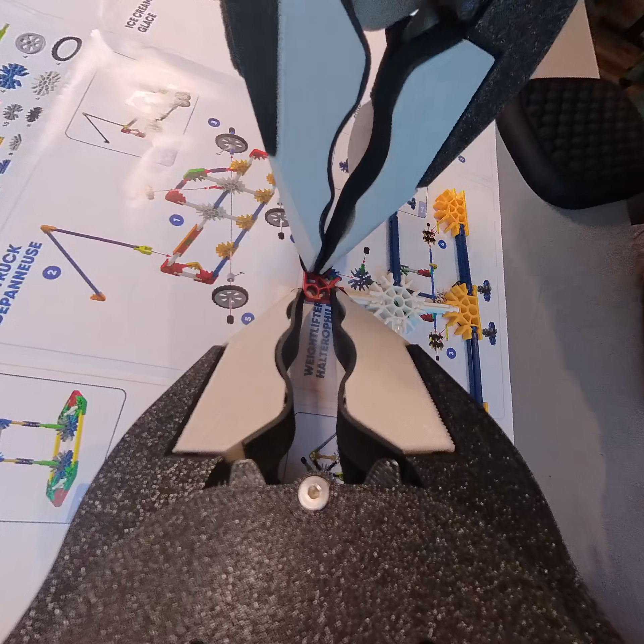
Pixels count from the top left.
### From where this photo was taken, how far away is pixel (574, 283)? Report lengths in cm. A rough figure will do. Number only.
22

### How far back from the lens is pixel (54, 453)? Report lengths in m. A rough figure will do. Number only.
0.11

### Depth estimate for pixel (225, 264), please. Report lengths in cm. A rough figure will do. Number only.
15

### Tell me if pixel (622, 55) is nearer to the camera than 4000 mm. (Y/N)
Y

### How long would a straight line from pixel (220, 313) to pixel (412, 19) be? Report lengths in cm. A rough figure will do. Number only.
13

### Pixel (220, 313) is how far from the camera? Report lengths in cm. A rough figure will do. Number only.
14

